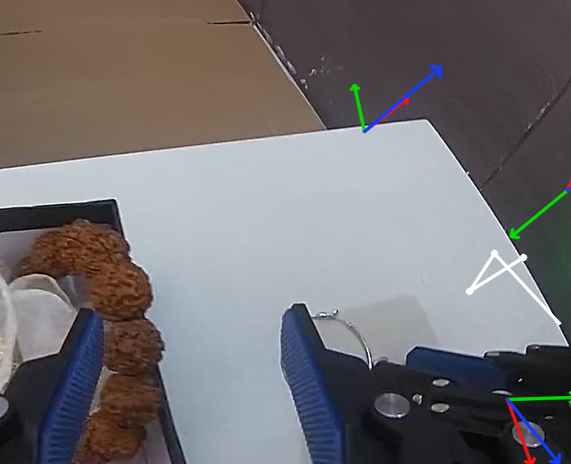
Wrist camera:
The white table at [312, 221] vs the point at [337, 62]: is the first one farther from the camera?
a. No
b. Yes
a

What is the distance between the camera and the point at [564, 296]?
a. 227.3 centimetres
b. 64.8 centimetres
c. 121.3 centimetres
b

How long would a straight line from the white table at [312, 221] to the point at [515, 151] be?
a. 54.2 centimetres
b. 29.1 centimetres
a

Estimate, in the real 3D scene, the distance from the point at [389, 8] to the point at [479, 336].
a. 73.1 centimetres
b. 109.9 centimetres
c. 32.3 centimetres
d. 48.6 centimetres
a

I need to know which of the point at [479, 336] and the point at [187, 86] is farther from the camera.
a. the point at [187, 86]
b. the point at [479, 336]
a

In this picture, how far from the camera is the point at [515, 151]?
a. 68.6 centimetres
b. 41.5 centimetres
a

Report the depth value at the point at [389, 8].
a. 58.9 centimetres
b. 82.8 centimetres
b

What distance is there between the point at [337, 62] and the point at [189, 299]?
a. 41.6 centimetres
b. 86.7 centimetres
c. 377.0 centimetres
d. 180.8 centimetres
b

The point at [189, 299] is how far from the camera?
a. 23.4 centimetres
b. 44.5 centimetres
a

